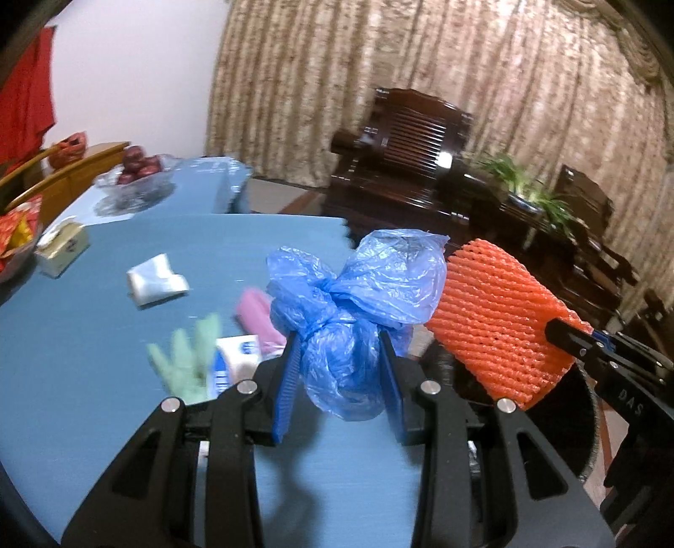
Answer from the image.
Question: Which one's nearer, the white wrapper seen at (155,284) or the green glove seen at (185,358)? Tell me briefly.
Answer: Closer: the green glove

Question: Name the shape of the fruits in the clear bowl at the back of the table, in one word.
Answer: Round

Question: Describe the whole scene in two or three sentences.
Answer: Black gripper jaws hold a crumpled blue plastic bag over a blue-covered table scattered with small items, including a pale green glove and a white and blue packet. To the right, another gripper holds an orange mesh-like item above a dark round container. Dark wooden chairs, a green plant and long patterned curtains fill the background.

Question: please estimate depth for the spot seen at (257,316)
No need to be exact. Tell me briefly.
Answer: Close to 11 inches.

Question: Which one is farther, camera-wise: the white-blue packet seen at (236,358) or the crumpled blue plastic bag seen at (358,304)? Answer in a sentence.
Answer: My answer is the white-blue packet.

Question: How far is the surface at (116,299) from me, looking through this camera? No need to be exact. Tell me briefly.
Answer: About 11 inches.

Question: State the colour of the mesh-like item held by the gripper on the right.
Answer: Bright orange-red

